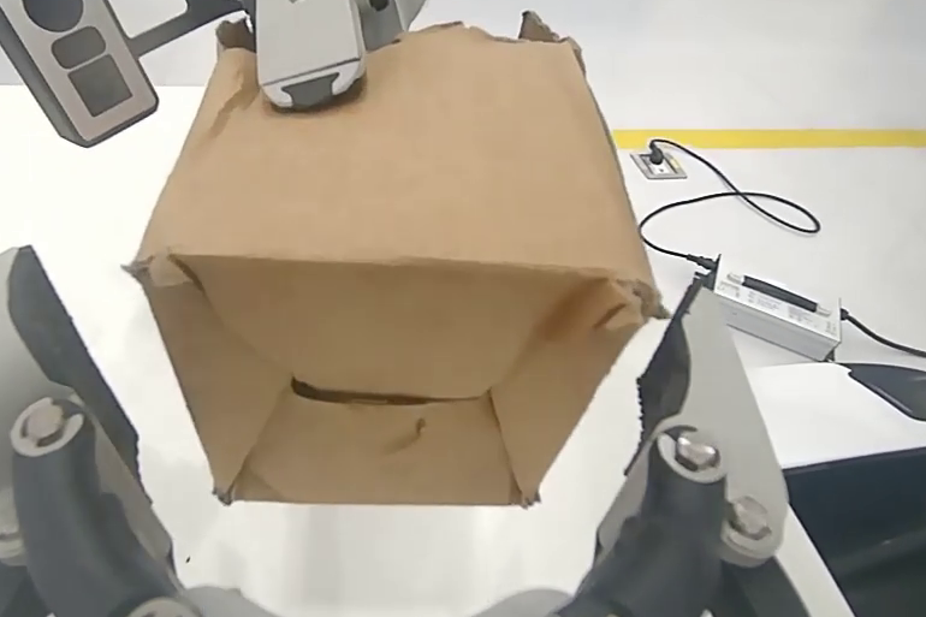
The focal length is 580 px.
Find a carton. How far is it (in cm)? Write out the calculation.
Location: (378, 217)
Edge pixels: (150, 306), (642, 246)
Span in pixels = sqrt((642 - 150)^2 + (306 - 246)^2) = 496 px
Physical span: about 8.0 cm
Depth = focal length * physical span / span in pixels = 580 * 8.0 / 496 = 9.4 cm
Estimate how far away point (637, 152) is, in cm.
166.3
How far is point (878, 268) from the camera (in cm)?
132.9
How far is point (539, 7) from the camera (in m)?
2.396
